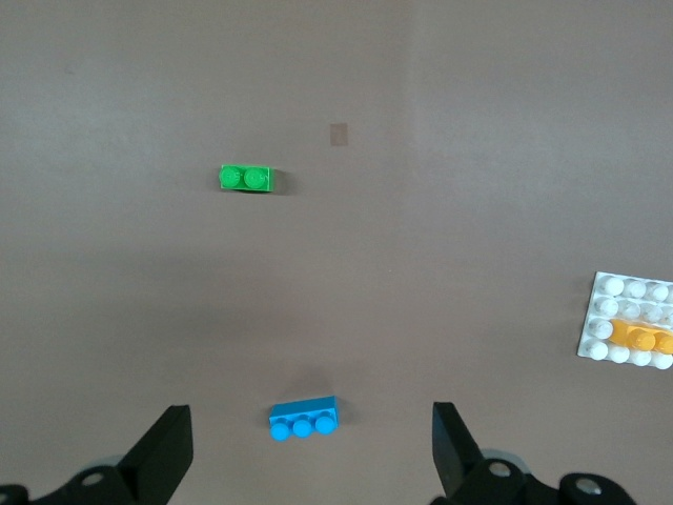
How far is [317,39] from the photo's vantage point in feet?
1.761

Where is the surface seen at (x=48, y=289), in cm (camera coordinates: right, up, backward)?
(-42.5, -4.8, -59.0)

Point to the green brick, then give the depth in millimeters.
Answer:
(245, 179), 517 millimeters

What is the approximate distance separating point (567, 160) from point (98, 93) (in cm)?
64.8

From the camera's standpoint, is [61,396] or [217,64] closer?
[217,64]

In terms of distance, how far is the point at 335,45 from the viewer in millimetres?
538

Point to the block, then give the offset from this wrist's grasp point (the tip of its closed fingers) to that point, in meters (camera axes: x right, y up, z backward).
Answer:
(641, 337), offset (0.423, -0.047, -0.388)

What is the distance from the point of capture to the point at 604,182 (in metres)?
0.562

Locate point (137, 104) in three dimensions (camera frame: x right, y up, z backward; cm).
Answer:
(-27.6, 20.8, -55.1)

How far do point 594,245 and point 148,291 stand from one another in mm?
643

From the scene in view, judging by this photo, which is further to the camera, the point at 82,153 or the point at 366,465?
the point at 366,465

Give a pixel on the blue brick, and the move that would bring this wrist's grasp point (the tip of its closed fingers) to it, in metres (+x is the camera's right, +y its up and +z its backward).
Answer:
[303,419], offset (-0.042, -0.169, -0.415)

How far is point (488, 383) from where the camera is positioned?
1.988ft

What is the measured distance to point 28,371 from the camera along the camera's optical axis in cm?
60.8

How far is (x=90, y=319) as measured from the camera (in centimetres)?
59.6

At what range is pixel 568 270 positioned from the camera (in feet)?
1.906

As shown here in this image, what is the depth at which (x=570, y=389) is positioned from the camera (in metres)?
0.607

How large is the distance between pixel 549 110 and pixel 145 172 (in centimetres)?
56.0

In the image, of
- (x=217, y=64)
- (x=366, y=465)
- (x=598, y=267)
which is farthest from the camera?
(x=366, y=465)

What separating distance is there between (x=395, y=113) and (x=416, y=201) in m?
0.123
